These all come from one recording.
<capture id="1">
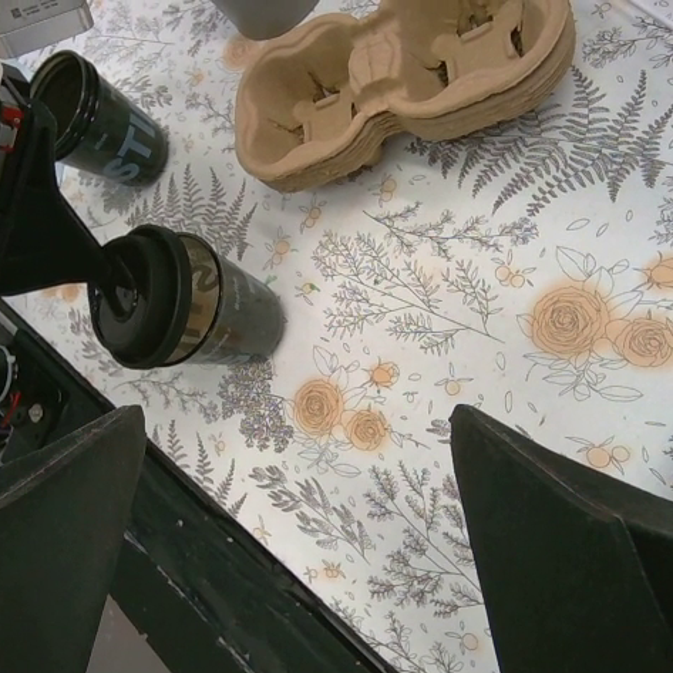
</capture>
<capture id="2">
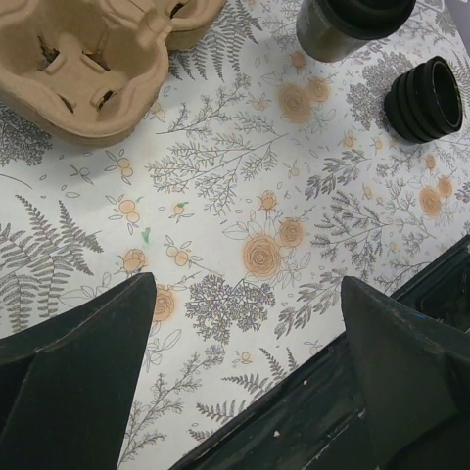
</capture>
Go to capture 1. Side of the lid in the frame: left.
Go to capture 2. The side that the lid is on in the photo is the right.
